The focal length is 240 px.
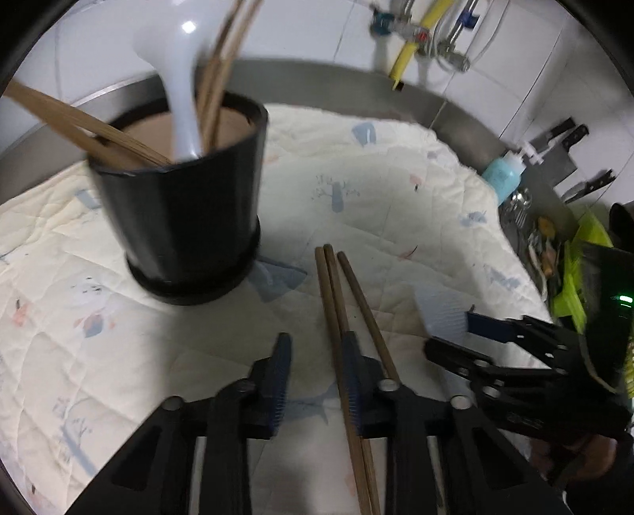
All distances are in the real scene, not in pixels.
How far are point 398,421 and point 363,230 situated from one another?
19.2cm

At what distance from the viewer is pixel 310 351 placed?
0.528ft

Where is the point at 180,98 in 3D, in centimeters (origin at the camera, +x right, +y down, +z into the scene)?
(-8.1, -10.4, 9.8)

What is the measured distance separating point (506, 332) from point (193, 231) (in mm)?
239

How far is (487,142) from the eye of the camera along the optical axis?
0.35 m

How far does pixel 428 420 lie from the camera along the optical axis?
0.207 feet

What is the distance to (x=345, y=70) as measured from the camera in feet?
0.76

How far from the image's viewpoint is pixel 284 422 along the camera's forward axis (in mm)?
132

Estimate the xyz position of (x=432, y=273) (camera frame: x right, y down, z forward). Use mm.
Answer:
(116, -2, 227)

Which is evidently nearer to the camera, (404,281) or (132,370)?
(132,370)

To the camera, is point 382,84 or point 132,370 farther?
point 382,84

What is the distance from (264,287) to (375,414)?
0.417 feet

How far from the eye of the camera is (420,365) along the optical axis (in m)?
0.17

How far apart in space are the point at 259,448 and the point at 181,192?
0.476 ft

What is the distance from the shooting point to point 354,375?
0.287 ft

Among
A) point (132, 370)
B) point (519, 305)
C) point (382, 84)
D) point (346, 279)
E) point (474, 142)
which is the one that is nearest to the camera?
point (132, 370)

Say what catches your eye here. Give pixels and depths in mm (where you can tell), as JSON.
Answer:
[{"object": "white ladle", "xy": [180, 79]}, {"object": "quilted cloth", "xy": [396, 190], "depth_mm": 281}, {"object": "black utensil cup", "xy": [178, 222], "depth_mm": 96}]

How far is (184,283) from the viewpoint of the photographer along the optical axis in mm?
138
